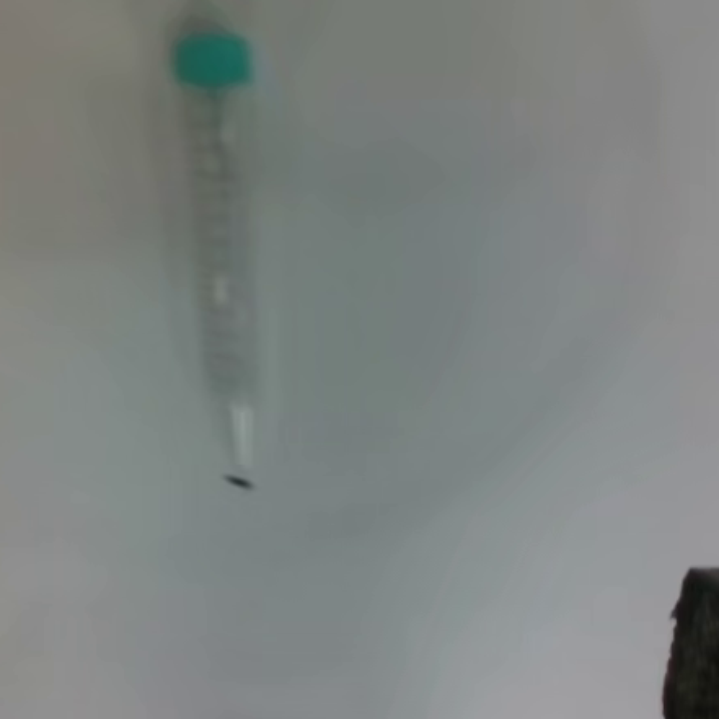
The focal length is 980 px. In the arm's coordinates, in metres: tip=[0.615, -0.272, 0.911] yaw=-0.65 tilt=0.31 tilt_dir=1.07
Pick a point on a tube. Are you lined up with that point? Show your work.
Tube: at (219, 240)
Going straight down, the gripper lands at: (300, 456)
Gap right in the image: about -0.022 m
Gap up in the image: about 0.060 m
Image right, in the arm's axes = (cos(yaw), sin(yaw)) = (cos(-0.65), sin(-0.65)) = (0.796, -0.605)
Image up, in the arm's axes = (-sin(yaw), cos(yaw)) = (0.605, 0.796)
Move = gap right * image right + gap up * image up = -0.022 * (0.796, -0.605) + 0.060 * (0.605, 0.796) = (0.019, 0.061) m
Goal = tip + move = (0.615, -0.272) + (0.019, 0.061) = (0.634, -0.211) m
Length of the move = sqrt(0.019^2 + 0.061^2) = 0.064 m
Lined up (within 0.02 m)? 0.064 >= 0.02, so no
